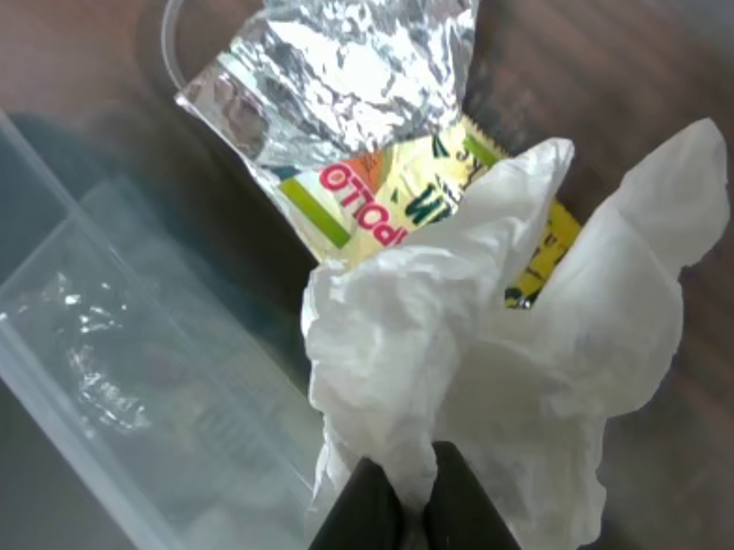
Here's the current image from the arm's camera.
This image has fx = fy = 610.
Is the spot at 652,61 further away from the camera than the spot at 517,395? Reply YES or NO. YES
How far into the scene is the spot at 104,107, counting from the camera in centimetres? 19.5 centimetres
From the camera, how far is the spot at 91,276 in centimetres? 19.7 centimetres
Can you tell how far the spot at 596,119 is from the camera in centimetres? 16.3 centimetres
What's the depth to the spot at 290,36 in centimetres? 17.5 centimetres
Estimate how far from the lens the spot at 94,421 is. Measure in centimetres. 19.5 centimetres
